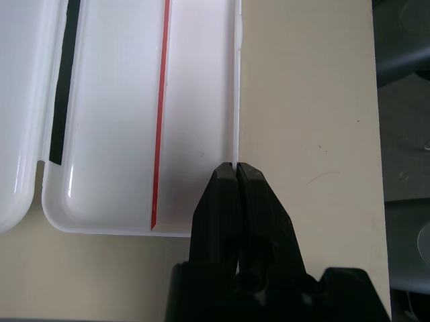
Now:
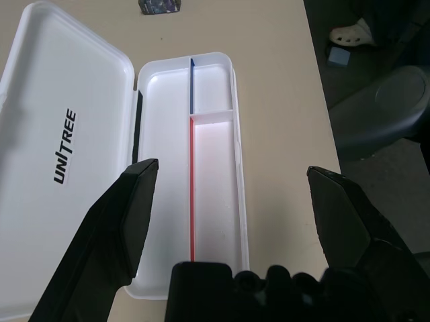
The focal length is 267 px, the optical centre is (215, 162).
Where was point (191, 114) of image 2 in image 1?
out of view
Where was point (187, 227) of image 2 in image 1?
[154, 140]
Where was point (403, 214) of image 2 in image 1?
hidden
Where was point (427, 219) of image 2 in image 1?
[392, 171]
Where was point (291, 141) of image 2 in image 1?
[316, 29]
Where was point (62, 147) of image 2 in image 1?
out of view
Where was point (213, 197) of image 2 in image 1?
[196, 100]
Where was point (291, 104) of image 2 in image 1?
out of view
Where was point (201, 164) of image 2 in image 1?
[181, 50]
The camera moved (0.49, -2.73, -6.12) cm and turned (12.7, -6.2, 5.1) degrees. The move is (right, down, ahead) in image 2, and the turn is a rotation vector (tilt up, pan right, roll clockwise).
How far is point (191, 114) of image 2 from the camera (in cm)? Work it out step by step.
Same point in image 1: out of view, so can't triangulate
Depth ≈ 22.4 cm
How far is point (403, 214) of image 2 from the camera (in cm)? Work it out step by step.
Same point in image 1: hidden, so can't triangulate
Depth ≈ 85.6 cm
